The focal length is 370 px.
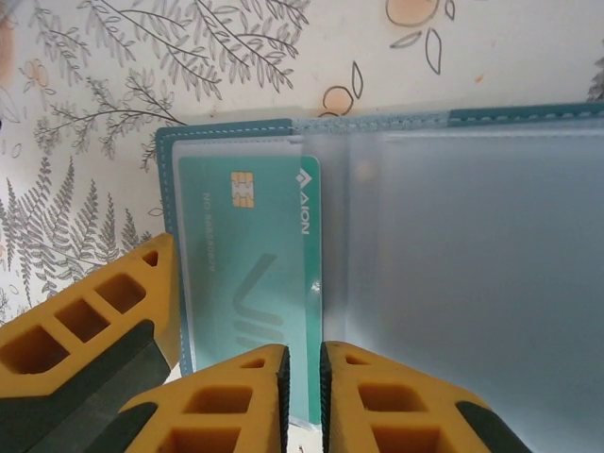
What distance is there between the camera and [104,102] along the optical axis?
154mm

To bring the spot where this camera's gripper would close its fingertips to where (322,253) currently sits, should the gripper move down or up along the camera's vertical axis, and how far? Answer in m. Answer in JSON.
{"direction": "up", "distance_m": 0.026}

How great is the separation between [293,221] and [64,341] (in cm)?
6.4

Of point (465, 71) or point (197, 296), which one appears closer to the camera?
point (465, 71)

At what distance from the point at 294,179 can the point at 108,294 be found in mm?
61

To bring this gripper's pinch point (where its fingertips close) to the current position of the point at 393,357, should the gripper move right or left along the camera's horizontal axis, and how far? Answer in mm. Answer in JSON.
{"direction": "right", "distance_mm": 25}

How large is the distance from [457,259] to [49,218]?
20.1 centimetres

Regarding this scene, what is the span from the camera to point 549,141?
79 mm

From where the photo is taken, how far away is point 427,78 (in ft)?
0.301

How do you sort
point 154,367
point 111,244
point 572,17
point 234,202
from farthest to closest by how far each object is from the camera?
point 111,244 > point 234,202 > point 154,367 > point 572,17

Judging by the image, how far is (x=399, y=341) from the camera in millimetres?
102

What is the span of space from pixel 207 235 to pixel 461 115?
0.289 ft

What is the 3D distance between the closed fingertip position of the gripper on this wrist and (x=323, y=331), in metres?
0.021

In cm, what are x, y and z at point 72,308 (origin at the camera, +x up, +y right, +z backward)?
(-2.0, -5.6, -9.0)

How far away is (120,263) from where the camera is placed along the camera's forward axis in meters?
0.104

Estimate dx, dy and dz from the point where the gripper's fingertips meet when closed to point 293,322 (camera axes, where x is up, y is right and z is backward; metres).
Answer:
(0.003, -0.004, -0.025)

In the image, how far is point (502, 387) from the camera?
9.2 cm

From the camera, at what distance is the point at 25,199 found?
20.4 cm

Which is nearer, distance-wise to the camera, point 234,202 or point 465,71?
point 465,71

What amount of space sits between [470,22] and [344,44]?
3.1 cm

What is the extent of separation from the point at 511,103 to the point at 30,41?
0.204 metres

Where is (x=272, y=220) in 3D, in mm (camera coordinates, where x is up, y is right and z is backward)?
(2, -10, -115)

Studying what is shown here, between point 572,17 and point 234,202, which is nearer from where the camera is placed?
point 572,17

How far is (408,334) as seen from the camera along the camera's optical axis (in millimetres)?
101

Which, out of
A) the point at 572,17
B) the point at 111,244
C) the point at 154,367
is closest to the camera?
the point at 572,17

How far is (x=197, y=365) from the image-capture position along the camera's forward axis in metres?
0.149

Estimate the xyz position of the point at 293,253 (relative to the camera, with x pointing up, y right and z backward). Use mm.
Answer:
(-8, -3, -113)
